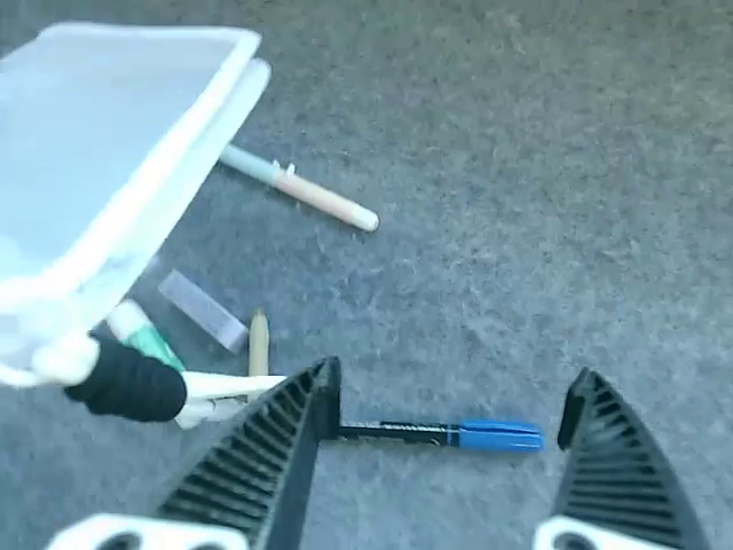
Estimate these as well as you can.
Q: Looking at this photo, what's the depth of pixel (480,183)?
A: 311 millimetres.
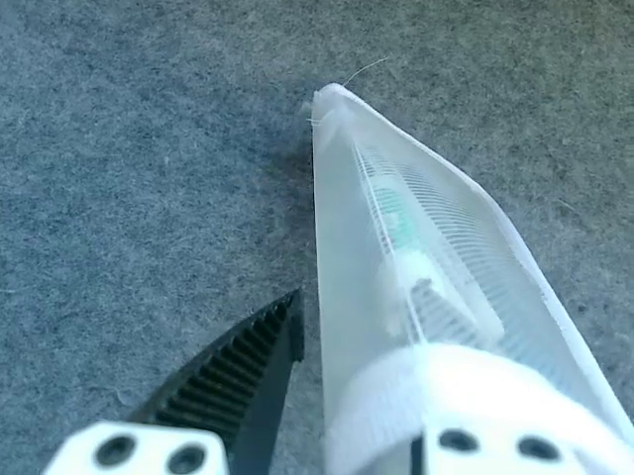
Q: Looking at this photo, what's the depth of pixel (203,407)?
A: 90 millimetres.
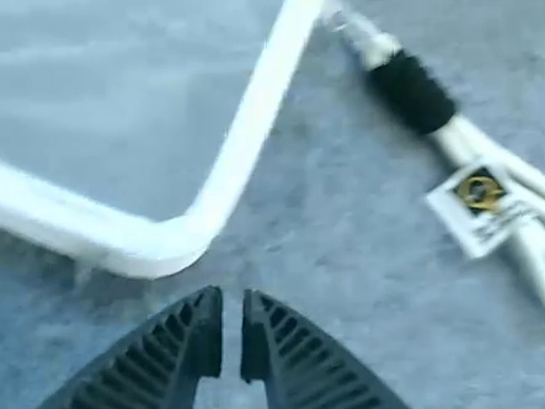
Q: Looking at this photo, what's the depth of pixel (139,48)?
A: 186 millimetres.
